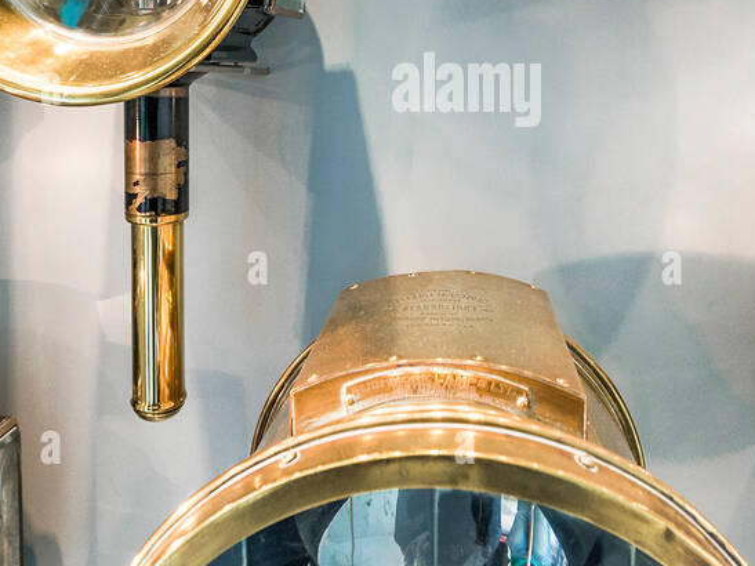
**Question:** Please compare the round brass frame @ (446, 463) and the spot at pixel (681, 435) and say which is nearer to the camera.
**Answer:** The round brass frame @ (446, 463)

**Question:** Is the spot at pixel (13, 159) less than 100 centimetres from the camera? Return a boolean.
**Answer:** True

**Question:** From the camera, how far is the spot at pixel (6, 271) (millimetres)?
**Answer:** ~635 millimetres

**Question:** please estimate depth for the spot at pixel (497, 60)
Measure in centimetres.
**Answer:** ~62.8 centimetres

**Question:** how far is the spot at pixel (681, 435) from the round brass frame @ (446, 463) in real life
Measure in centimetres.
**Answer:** ~34.4 centimetres

